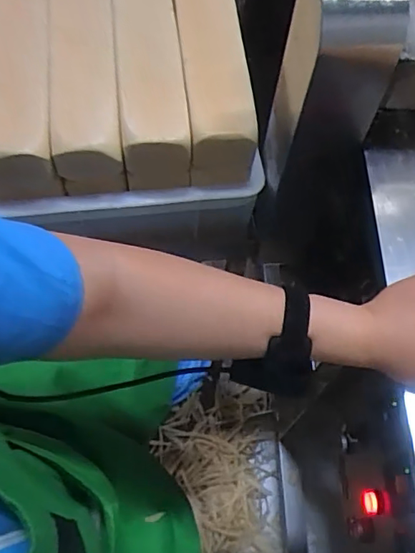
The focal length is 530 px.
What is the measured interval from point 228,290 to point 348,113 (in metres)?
0.269

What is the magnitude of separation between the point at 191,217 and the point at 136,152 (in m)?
0.124

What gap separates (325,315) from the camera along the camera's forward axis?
425 millimetres

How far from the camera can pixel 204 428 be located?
1134 millimetres

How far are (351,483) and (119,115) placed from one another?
1.805 ft

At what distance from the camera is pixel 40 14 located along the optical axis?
59.3cm

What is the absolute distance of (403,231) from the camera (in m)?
0.518

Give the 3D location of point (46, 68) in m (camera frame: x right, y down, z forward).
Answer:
(-0.167, -0.216, 0.572)

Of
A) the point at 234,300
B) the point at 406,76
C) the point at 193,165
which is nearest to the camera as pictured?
the point at 234,300

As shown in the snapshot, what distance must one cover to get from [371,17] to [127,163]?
0.894 feet

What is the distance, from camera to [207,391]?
116.4 centimetres

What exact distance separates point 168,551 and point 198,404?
0.551 m

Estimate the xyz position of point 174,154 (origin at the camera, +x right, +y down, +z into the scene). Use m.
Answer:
(-0.034, -0.128, 0.571)

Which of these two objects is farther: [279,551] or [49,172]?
[279,551]

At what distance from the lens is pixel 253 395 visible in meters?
1.171

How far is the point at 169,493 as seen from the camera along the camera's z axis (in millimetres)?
649

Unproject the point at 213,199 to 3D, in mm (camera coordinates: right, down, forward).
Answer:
(8, -90, 629)

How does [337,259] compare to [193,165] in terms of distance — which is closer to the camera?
[193,165]

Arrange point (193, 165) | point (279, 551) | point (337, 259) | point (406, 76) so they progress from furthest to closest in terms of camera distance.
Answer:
point (279, 551) > point (337, 259) > point (193, 165) > point (406, 76)

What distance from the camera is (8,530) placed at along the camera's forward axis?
27.6 centimetres

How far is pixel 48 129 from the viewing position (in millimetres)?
543

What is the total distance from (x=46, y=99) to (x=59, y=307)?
309mm
